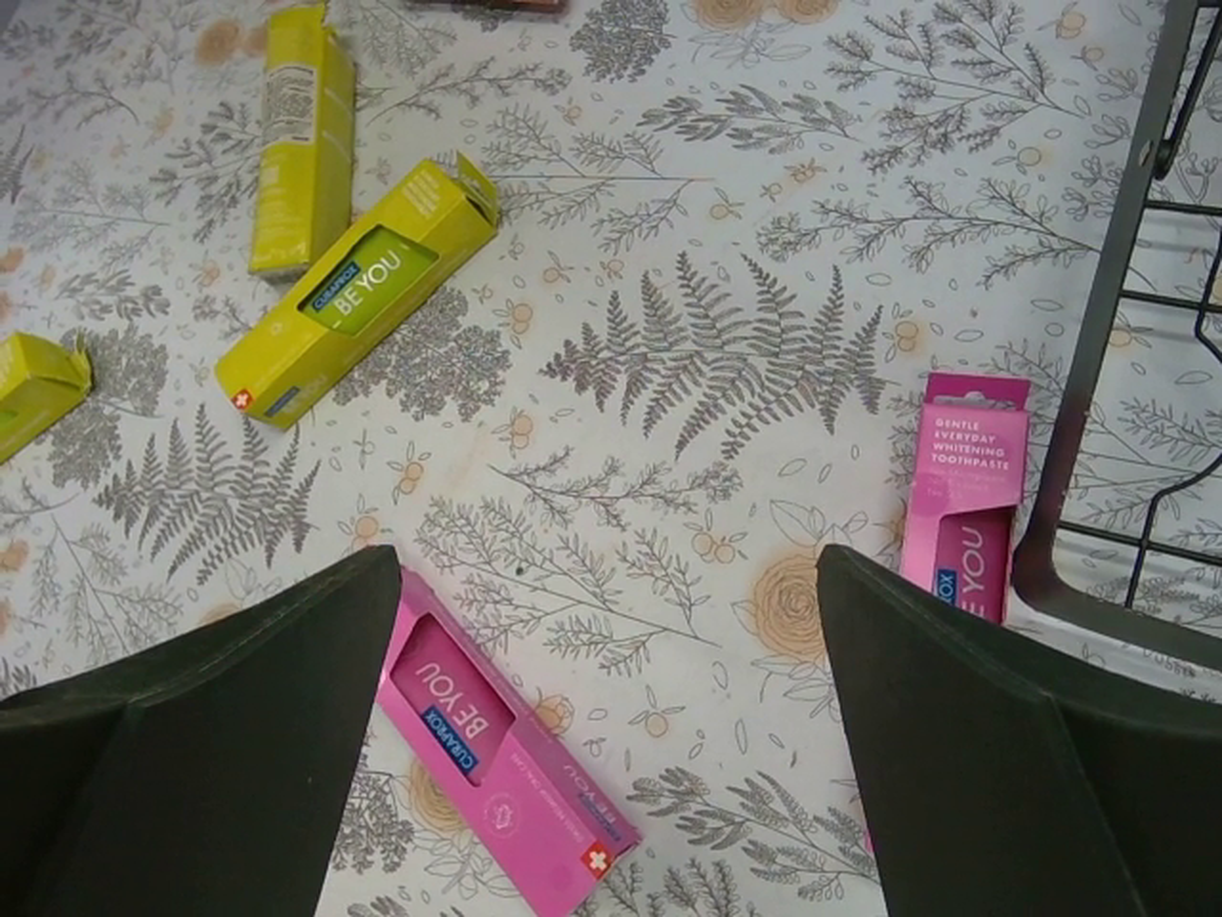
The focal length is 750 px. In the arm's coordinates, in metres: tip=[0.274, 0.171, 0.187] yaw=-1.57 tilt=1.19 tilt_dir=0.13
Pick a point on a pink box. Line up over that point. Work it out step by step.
Pink box: pixel (524, 793)
Going straight down, the gripper lands at: (740, 634)
Offset right in the image ≈ -0.079 m
Offset up in the image ≈ -0.060 m
Image right, in the arm's axes = (cos(yaw), sin(yaw)) = (cos(-1.57), sin(-1.57)) = (0.001, -1.000)
Image up, in the arm's axes = (-sin(yaw), cos(yaw)) = (1.000, 0.001)
Move = offset right × image right + offset up × image up = -0.079 × (0.001, -1.000) + (-0.060) × (1.000, 0.001) = (-0.060, 0.079) m
New position = tip + move = (0.274, 0.171) + (-0.060, 0.079) = (0.214, 0.250) m
Length of the move = √((-0.060)² + 0.079²) = 0.099 m
Already lined up (within 0.02 m)? 0.099 ≥ 0.02, so no
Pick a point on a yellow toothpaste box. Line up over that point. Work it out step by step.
Yellow toothpaste box: pixel (302, 205)
Going straight down, the gripper lands at: (740, 634)
Offset right in the image ≈ -0.214 m
Offset up in the image ≈ 0.223 m
Image right, in the arm's axes = (cos(yaw), sin(yaw)) = (cos(-1.57), sin(-1.57)) = (0.001, -1.000)
Image up, in the arm's axes = (-sin(yaw), cos(yaw)) = (1.000, 0.001)
Move = offset right × image right + offset up × image up = -0.214 × (0.001, -1.000) + 0.223 × (1.000, 0.001) = (0.223, 0.214) m
New position = tip + move = (0.274, 0.171) + (0.223, 0.214) = (0.497, 0.385) m
Length of the move = √(0.223² + 0.214²) = 0.309 m
Already lined up (within 0.02 m)? 0.309 ≥ 0.02, so no
